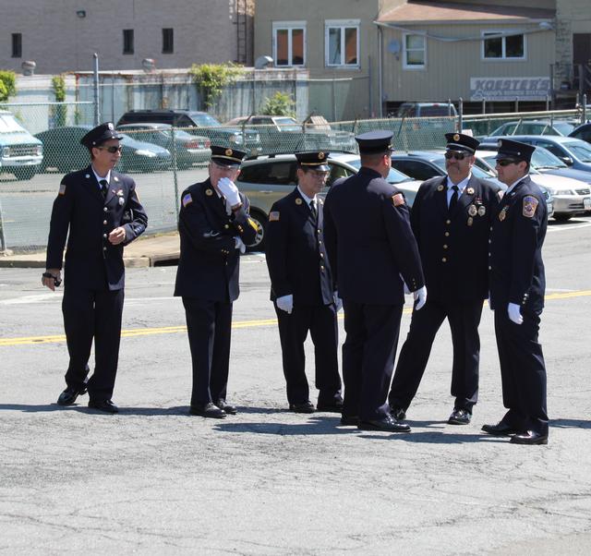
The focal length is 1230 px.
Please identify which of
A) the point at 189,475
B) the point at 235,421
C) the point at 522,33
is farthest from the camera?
the point at 522,33

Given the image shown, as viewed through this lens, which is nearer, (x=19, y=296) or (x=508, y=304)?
(x=508, y=304)

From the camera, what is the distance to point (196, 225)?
846 centimetres

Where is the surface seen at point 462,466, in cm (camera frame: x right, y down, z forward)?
(99, 112, 726)

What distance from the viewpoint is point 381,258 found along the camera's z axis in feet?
26.6

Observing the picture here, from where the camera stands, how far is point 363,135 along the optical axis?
27.4 feet

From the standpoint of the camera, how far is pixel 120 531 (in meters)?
5.93

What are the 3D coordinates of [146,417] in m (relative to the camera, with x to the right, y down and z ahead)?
(-1.04, 0.98, 8.58)

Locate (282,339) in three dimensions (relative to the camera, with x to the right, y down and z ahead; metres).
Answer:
(-0.10, 0.45, 8.96)

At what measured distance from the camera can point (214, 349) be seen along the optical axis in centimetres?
873

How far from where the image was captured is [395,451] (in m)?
7.63

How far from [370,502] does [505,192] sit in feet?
8.27

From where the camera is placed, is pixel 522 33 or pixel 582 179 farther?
pixel 522 33

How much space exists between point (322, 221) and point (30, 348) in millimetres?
3766

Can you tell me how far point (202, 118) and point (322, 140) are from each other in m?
15.7

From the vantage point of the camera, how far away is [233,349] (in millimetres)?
11320

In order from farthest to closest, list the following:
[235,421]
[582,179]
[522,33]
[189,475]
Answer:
[522,33] > [582,179] > [235,421] > [189,475]

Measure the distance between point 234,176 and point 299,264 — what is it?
0.81 m

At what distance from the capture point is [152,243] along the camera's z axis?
817 inches

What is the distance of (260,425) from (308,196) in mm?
1701

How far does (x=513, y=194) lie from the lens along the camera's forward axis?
7.77 metres

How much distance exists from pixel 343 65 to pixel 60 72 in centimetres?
1353
